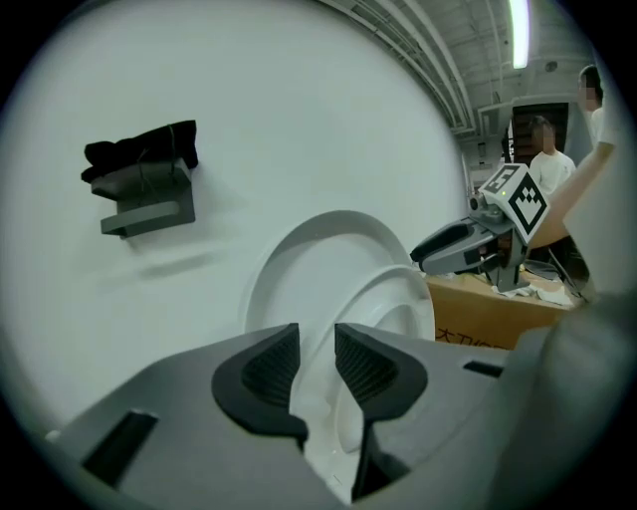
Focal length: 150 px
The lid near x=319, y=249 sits 8.7 in from the camera.
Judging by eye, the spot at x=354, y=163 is 18.3 in from the camera.
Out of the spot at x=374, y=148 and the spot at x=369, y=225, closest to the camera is the spot at x=369, y=225.
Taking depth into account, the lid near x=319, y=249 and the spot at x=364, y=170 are 17.0 in apart.
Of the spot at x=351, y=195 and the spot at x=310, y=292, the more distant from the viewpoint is the spot at x=351, y=195.
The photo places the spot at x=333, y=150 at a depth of 16.4 in.
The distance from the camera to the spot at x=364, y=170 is 19.4 in.
